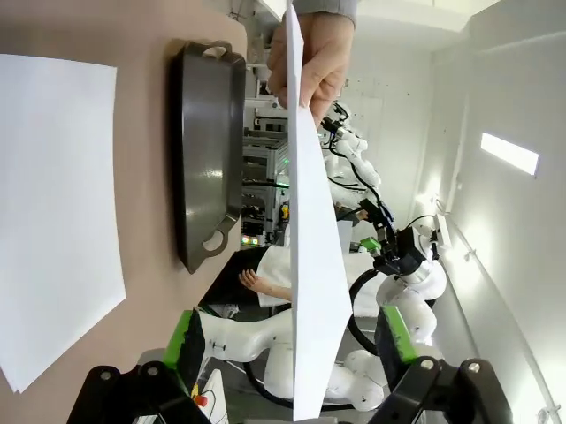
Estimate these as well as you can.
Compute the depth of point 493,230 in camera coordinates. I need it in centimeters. It's about 238.6 cm away.
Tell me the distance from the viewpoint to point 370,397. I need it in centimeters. Close to 87.7 cm.
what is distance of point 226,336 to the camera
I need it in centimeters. It's about 77.9 cm away.
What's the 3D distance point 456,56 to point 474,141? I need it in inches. Best guess: 53.9 in.
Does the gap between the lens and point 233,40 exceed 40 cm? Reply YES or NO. YES
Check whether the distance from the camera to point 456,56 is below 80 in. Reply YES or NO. NO
